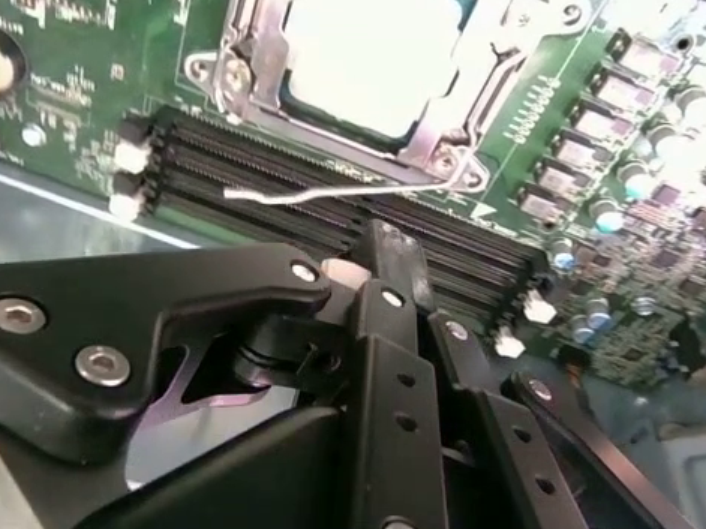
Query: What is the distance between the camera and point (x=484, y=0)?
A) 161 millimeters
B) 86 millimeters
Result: A) 161 millimeters
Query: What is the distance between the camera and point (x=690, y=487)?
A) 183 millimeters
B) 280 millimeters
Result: A) 183 millimeters
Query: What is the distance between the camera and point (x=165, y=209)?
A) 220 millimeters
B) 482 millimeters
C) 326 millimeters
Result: A) 220 millimeters
